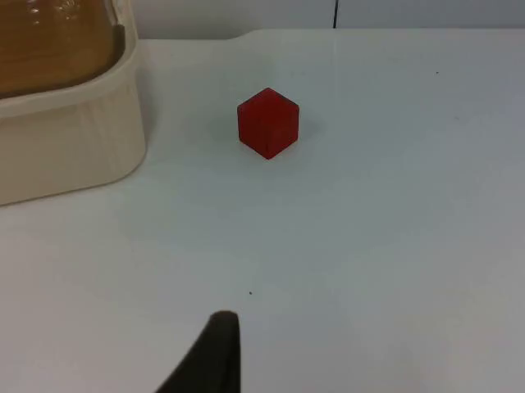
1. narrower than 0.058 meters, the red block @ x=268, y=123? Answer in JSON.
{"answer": false}
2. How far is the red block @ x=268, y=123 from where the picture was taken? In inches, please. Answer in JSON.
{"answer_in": 20.6}
